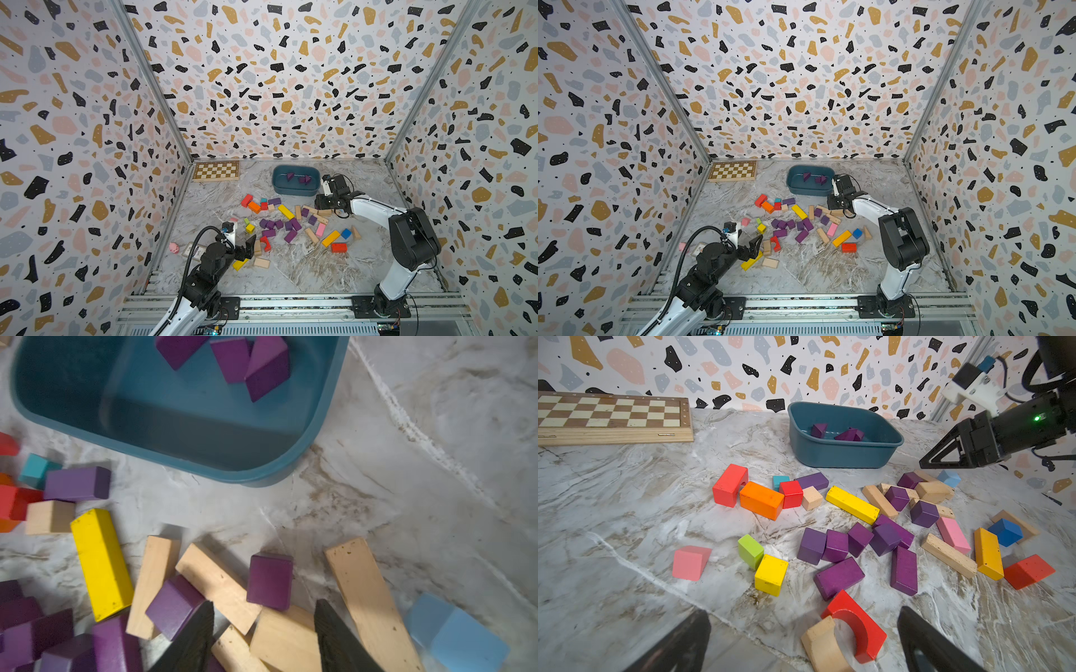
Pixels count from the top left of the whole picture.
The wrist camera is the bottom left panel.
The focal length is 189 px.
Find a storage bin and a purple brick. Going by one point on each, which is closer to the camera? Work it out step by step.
Storage bin: pixel (269, 437), depth ≈ 17.0 cm
Purple brick: pixel (269, 581), depth ≈ 12.8 cm
Comparison: 12.8 < 17.0
Closer: purple brick
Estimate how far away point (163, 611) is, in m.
0.14
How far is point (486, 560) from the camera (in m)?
0.13
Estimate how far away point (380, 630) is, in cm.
12.4
